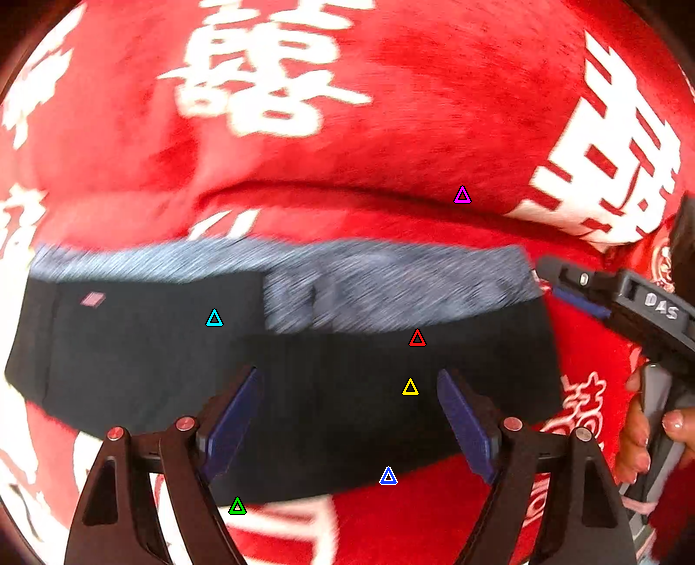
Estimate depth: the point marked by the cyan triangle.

It's about 19.3 centimetres away.

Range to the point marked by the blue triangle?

About 16.8 centimetres from the camera.

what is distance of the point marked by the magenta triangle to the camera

About 22.8 centimetres from the camera.

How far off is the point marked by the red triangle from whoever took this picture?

Close to 19.8 centimetres.

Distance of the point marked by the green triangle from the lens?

Somewhere near 14.7 centimetres.

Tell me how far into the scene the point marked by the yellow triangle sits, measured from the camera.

The point marked by the yellow triangle sits about 18.7 centimetres away.

